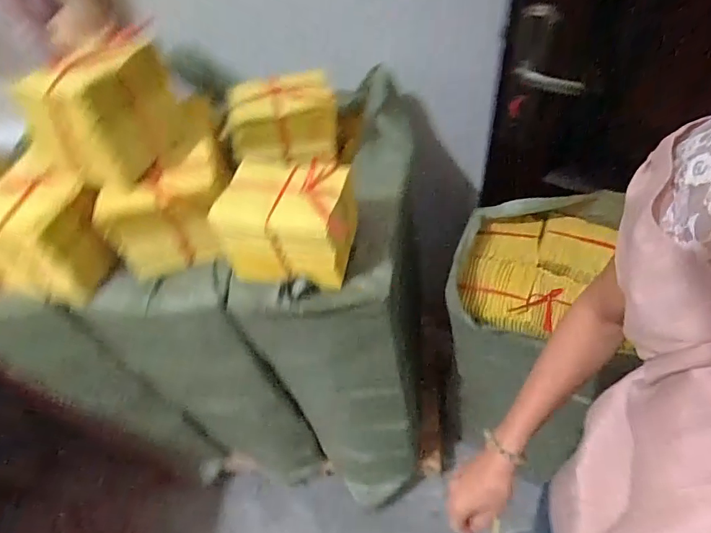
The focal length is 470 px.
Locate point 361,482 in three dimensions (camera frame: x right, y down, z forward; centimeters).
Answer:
(1.7, 53.5, 116.7)

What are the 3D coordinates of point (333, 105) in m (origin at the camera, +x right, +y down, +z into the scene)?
(-0.034, -0.263, 0.772)

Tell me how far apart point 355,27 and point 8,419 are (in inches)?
43.60

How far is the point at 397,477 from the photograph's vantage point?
3.795 feet

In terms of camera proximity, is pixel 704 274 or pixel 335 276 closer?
pixel 704 274

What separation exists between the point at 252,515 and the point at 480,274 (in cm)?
92.0

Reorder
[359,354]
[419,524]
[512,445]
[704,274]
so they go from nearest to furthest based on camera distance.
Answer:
[704,274], [512,445], [359,354], [419,524]

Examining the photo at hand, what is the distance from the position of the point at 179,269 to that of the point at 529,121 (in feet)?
2.13

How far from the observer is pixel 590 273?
0.76 m

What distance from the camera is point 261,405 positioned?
0.93 metres

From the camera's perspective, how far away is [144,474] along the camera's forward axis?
3.969 ft

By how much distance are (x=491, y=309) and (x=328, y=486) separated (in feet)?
2.71

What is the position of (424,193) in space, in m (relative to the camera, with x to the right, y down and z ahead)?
(0.158, -0.168, 1.063)

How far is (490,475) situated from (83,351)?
0.67 m

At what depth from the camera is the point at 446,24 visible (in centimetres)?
81.4

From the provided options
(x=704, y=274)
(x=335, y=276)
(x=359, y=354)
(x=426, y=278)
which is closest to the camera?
(x=704, y=274)

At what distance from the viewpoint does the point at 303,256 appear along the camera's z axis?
0.63 m

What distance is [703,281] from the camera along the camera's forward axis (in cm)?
22.2

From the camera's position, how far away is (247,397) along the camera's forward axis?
90.5cm

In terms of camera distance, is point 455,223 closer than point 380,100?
No

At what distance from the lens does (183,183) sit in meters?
0.68

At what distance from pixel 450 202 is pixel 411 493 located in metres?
0.77
